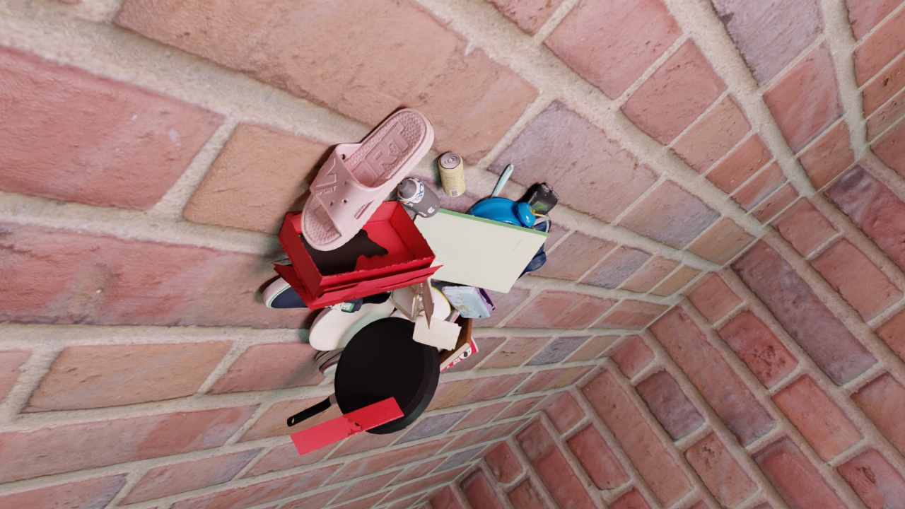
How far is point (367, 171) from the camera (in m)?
0.850
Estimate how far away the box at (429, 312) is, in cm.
113.7
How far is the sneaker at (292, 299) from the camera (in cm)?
111.4
